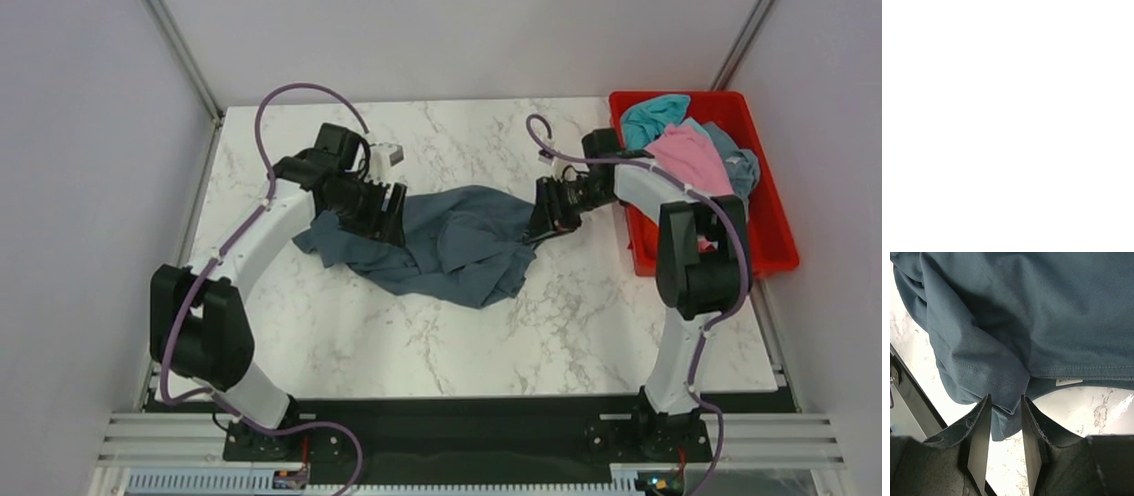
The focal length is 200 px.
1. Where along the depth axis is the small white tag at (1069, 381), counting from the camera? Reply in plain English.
Depth: 17.0 centimetres.
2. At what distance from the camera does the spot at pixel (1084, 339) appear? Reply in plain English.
I'd estimate 14.4 centimetres.
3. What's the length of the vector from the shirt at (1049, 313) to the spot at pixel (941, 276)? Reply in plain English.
I'd say 10.6 centimetres.
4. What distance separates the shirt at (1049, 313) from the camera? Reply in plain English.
Depth: 14.9 centimetres.
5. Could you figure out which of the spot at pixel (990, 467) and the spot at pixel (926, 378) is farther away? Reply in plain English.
The spot at pixel (926, 378) sits farther back.
